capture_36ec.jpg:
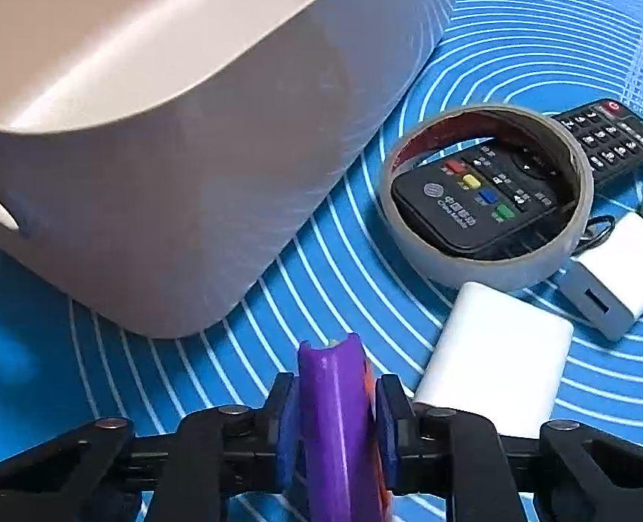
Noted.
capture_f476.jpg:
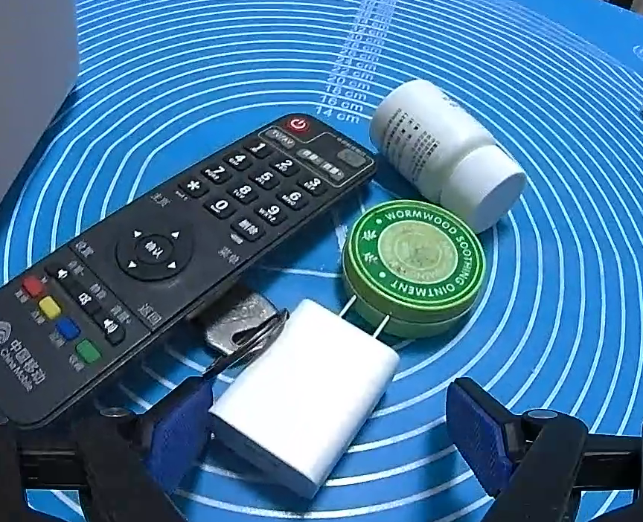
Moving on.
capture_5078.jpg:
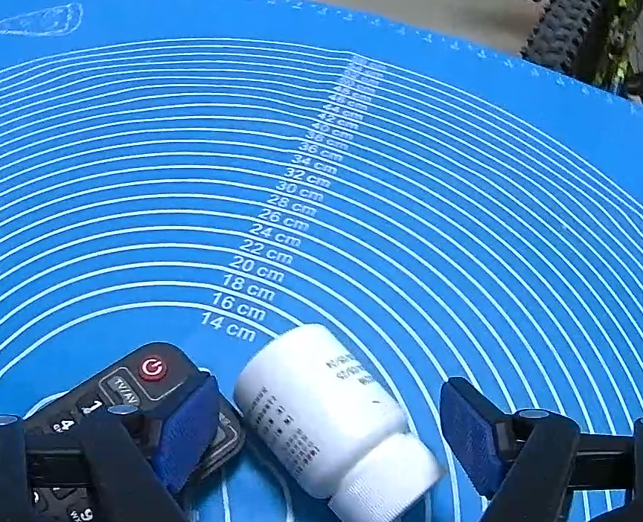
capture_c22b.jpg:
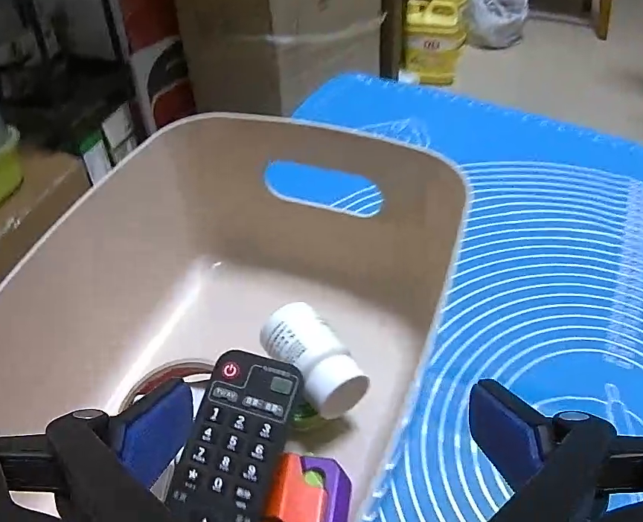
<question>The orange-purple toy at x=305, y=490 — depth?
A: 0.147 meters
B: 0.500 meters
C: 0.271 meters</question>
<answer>C</answer>
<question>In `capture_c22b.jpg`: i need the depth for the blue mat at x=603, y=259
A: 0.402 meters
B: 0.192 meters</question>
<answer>A</answer>
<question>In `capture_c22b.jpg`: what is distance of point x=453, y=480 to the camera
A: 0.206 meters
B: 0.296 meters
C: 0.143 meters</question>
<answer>B</answer>
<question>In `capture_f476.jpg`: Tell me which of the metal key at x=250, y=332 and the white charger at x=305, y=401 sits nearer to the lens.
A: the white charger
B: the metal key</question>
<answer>A</answer>
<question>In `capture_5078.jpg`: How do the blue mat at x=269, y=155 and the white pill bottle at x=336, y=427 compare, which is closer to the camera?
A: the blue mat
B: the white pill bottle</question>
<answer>B</answer>
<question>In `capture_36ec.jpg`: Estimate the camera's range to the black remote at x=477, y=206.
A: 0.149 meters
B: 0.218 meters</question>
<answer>B</answer>
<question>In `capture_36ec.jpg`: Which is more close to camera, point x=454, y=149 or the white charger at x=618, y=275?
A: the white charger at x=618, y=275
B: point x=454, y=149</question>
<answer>A</answer>
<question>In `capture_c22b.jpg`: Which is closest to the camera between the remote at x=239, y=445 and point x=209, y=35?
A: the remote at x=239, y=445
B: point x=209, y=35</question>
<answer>A</answer>
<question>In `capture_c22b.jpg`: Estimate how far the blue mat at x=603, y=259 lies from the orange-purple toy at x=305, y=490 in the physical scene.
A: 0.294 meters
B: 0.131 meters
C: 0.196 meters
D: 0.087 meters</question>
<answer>A</answer>
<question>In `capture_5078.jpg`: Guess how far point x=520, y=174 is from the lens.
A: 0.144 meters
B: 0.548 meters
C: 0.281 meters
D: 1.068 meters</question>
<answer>C</answer>
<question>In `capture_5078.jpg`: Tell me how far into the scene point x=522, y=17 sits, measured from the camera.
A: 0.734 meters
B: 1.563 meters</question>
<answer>B</answer>
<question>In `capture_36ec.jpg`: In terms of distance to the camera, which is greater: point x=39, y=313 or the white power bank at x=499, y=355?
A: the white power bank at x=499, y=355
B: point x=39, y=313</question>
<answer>B</answer>
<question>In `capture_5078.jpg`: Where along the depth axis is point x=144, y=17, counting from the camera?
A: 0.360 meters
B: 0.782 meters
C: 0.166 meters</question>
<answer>A</answer>
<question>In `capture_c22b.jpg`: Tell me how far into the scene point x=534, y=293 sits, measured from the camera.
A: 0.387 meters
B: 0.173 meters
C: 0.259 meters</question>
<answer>A</answer>
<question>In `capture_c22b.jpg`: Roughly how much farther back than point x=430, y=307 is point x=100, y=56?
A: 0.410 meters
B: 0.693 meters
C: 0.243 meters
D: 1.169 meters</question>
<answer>B</answer>
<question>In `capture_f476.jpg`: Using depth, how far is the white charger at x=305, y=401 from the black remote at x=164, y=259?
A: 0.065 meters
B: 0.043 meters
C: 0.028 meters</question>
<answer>A</answer>
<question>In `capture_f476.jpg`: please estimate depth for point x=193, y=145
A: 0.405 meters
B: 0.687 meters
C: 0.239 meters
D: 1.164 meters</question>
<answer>C</answer>
